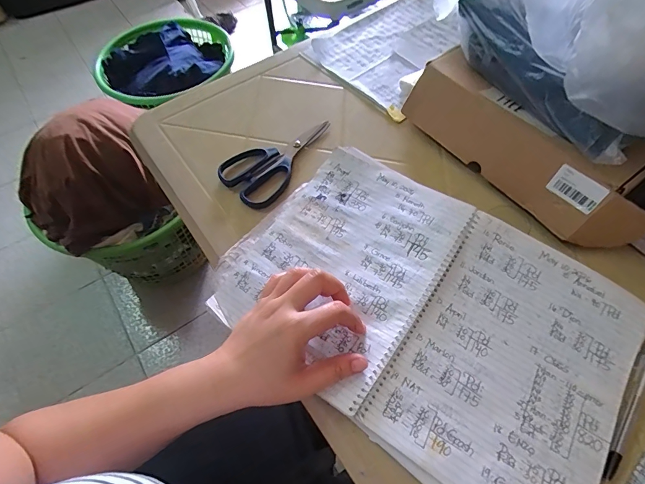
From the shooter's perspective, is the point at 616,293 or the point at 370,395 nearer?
the point at 370,395

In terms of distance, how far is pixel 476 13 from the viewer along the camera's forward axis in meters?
0.428

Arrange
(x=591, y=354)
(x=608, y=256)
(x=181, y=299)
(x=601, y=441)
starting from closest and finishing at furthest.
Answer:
1. (x=601, y=441)
2. (x=591, y=354)
3. (x=608, y=256)
4. (x=181, y=299)

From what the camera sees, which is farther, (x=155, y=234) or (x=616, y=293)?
(x=155, y=234)

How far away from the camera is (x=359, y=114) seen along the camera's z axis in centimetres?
52.6

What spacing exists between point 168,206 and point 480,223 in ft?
2.268

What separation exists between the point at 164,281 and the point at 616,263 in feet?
3.472

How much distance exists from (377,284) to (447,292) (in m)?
0.069

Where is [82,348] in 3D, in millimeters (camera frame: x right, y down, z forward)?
(-673, 299, 1049)

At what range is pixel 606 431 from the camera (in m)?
0.315

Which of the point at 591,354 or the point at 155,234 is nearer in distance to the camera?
the point at 591,354

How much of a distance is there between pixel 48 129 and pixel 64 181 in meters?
0.118

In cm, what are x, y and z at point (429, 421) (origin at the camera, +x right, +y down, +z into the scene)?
(9.2, 15.4, 32.1)

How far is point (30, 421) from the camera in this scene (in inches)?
13.00

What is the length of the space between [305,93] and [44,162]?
550 mm

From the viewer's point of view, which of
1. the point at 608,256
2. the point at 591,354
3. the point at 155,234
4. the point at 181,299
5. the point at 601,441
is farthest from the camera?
the point at 181,299

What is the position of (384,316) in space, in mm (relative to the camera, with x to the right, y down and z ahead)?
(60, 72, 363)

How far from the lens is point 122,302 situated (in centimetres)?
112.1

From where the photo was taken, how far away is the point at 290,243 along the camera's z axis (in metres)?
0.413

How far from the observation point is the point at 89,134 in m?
0.770

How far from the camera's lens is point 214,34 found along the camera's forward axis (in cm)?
130.7

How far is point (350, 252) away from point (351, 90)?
0.954ft

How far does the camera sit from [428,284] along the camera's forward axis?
0.371m
